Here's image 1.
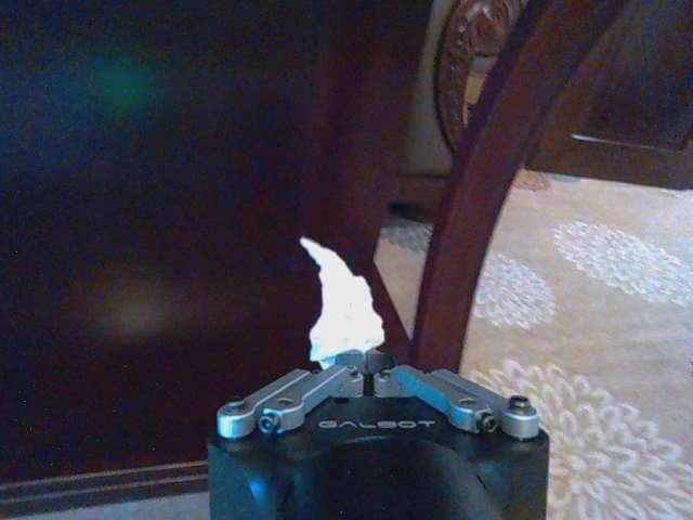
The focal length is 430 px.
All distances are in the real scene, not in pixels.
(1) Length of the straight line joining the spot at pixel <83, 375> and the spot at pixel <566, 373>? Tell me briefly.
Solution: 89.4 cm
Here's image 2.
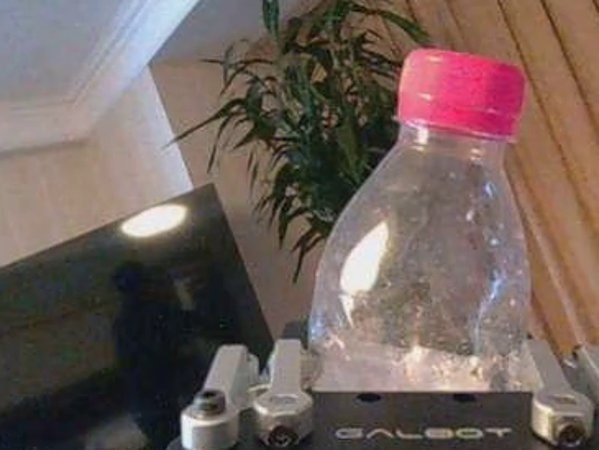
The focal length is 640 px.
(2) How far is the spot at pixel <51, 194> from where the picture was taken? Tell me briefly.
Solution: The depth is 340.4 cm.
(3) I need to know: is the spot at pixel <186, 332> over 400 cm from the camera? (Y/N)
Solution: N
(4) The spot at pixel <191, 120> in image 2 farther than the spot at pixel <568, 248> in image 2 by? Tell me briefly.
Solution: It's 50.8 cm farther away.
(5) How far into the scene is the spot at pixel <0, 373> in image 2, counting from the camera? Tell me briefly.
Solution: 236.4 cm from the camera.
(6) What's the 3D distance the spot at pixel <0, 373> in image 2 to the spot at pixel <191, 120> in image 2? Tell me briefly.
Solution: They're about 122.0 cm apart.
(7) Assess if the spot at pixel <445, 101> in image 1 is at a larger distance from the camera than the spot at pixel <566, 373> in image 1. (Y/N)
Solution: Y
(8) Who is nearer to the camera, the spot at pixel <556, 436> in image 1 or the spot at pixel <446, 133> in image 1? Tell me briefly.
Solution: The spot at pixel <556, 436> in image 1 sits closer.
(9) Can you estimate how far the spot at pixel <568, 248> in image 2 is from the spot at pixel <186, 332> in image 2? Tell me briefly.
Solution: 146.2 cm or so.
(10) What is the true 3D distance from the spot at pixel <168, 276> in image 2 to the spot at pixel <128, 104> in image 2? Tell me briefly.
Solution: Straight line: 99.7 cm.
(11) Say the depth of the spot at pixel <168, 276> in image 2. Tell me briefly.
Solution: Depth: 246.6 cm.
